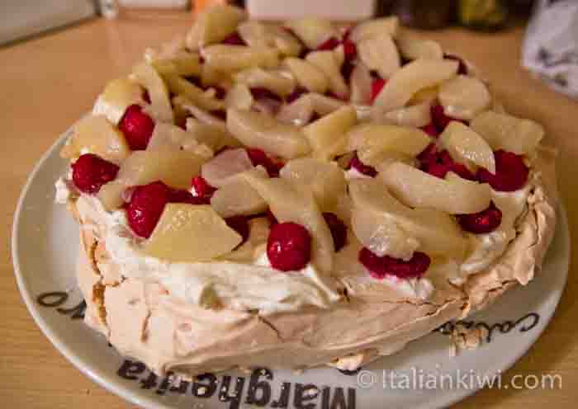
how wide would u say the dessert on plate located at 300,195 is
It's about 8.6in across.
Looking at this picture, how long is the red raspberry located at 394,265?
It measures roughly 1.2in.
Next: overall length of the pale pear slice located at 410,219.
About 2.3in.
